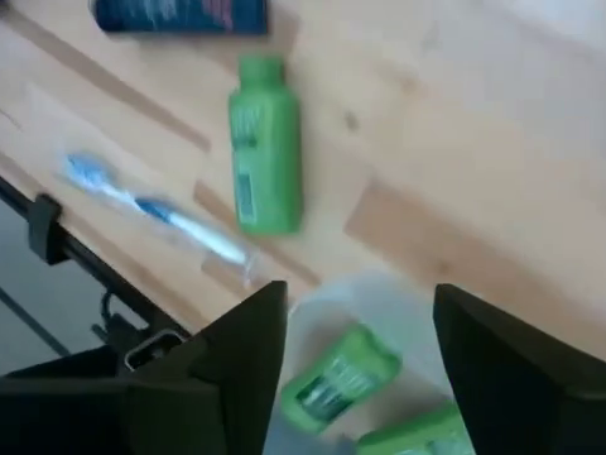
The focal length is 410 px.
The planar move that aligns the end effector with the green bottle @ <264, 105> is 4 centimetres to the left and 4 centimetres up.
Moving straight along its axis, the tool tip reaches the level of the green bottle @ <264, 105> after 13 centimetres.
